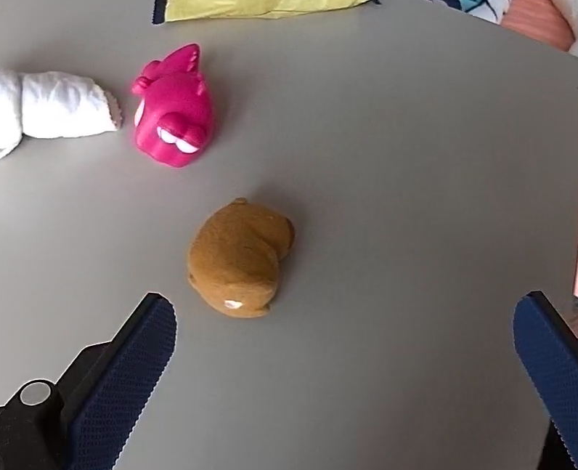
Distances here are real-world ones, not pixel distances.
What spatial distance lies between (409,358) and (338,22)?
211mm

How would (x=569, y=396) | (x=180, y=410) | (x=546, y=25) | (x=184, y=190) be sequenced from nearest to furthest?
(x=569, y=396) → (x=180, y=410) → (x=184, y=190) → (x=546, y=25)

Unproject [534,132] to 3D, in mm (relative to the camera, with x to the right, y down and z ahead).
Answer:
(138, -56, 222)

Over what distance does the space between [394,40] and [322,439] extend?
0.230 m

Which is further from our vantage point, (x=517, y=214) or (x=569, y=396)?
(x=517, y=214)

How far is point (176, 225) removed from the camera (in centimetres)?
19.7

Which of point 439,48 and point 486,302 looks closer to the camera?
point 486,302

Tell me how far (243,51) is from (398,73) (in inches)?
3.67

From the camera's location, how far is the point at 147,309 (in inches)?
4.18

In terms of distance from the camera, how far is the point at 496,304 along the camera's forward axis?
176mm

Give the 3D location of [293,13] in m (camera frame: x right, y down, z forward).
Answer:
(0.000, -0.143, 0.267)

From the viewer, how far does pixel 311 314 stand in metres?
0.176

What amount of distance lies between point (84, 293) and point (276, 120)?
0.127 metres

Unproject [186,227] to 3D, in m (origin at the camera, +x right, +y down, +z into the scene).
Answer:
(-0.046, -0.003, 0.196)

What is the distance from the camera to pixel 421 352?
0.167 meters

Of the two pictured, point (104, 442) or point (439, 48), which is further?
point (439, 48)

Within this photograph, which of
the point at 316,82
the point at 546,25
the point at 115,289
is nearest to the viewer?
the point at 115,289

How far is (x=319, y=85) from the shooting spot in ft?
0.778

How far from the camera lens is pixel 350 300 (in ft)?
0.587

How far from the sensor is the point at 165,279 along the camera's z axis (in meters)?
0.184

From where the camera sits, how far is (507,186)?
204 mm

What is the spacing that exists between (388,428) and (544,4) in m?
0.942

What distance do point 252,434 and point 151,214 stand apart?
106 mm
